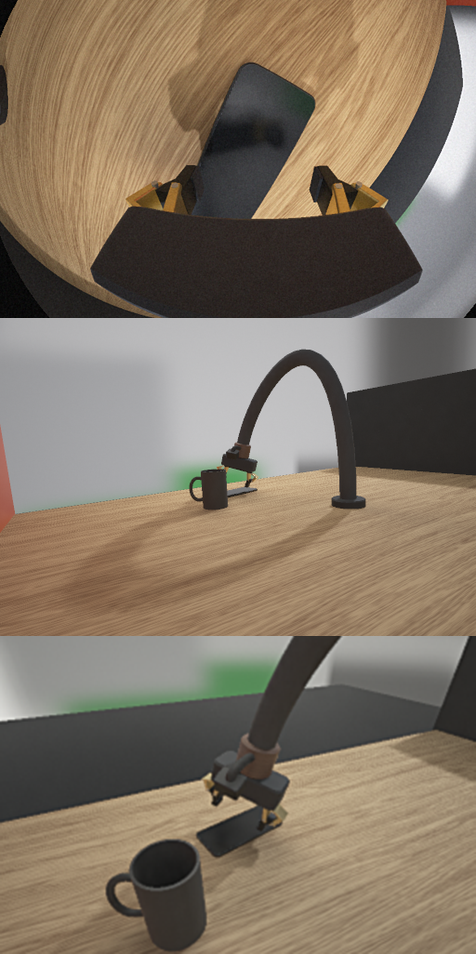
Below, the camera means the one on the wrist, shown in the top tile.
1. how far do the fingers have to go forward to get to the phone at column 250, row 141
2.8 cm from the fingertips.
